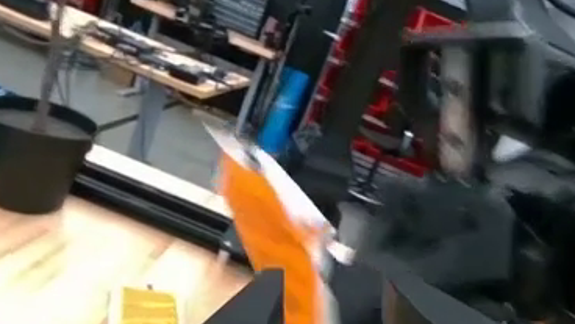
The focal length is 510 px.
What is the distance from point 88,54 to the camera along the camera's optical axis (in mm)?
1813

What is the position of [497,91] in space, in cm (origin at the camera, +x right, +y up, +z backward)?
(8.0, 2.6, -19.4)

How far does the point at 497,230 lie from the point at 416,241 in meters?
0.031

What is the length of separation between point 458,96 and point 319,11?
3.850 metres

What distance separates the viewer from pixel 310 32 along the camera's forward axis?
3.915 meters

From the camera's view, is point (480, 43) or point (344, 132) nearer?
point (480, 43)

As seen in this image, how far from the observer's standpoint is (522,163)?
22.6 cm

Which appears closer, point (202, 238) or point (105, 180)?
point (202, 238)

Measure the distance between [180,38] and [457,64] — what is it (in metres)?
3.260

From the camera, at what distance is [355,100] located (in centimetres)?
53.6

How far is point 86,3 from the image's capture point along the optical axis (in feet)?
12.740

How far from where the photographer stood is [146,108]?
2208mm

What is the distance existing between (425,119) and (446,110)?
0.017 metres

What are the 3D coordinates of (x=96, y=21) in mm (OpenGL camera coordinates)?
(-807, 589, -2187)

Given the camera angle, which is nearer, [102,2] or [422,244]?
[422,244]

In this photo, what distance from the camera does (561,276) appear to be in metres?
0.201

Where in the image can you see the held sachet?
[278, 259]

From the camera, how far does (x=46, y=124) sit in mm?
548
